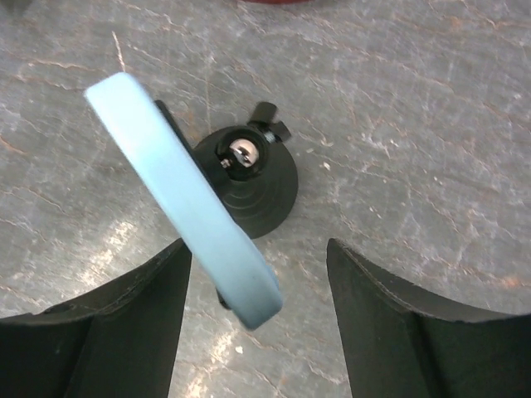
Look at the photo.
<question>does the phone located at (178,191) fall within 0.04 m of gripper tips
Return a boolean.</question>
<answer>False</answer>
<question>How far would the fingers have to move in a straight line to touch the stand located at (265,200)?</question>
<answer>16.7 cm</answer>
